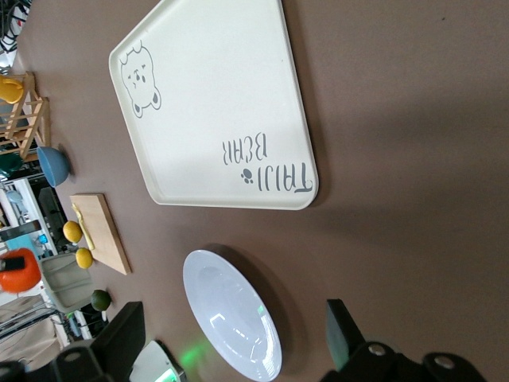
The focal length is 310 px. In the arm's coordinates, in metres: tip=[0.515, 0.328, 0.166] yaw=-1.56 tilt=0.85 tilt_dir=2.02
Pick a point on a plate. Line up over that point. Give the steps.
Plate: at (231, 312)
Where the gripper would land: (378, 201)
Offset right in the image ≈ -0.203 m
Offset up in the image ≈ -0.272 m
Image right, in the arm's axes = (cos(yaw), sin(yaw)) = (cos(-1.56), sin(-1.56)) = (0.011, -1.000)
Image up, in the arm's axes = (-sin(yaw), cos(yaw)) = (1.000, 0.011)
Move = offset right * image right + offset up * image up = -0.203 * (0.011, -1.000) + (-0.272) * (1.000, 0.011) = (-0.274, 0.200) m
Goal = tip + move = (0.515, 0.328) + (-0.274, 0.200) = (0.241, 0.528) m
Distance to move = sqrt((-0.274)^2 + 0.200^2) = 0.339 m
Lined up to begin with (within 0.02 m)? 0.339 >= 0.02, so no
